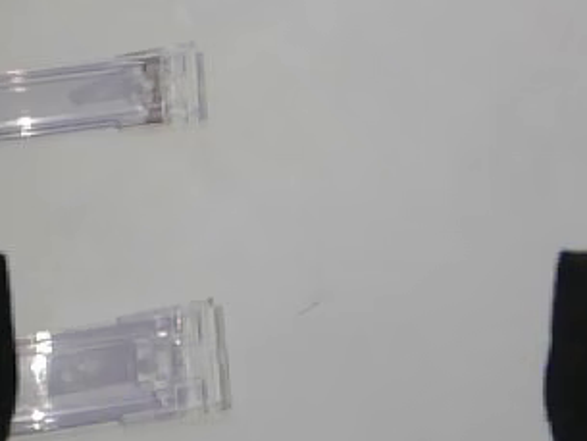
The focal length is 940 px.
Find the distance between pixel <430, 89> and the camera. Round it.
38 cm
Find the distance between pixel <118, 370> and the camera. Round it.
31 cm
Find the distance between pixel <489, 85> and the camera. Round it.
38 cm
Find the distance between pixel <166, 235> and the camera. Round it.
34 cm
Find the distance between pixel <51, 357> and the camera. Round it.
32 cm
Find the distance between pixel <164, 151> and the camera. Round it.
36 cm
